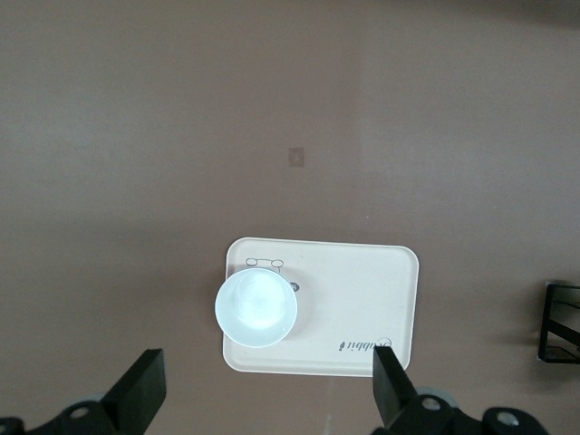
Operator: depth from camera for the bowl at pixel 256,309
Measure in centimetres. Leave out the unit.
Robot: 55.2
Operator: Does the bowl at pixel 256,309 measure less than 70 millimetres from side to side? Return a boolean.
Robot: false
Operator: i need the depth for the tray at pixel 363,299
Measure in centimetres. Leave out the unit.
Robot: 57.0
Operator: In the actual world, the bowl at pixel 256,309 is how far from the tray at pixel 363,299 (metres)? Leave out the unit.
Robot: 0.175
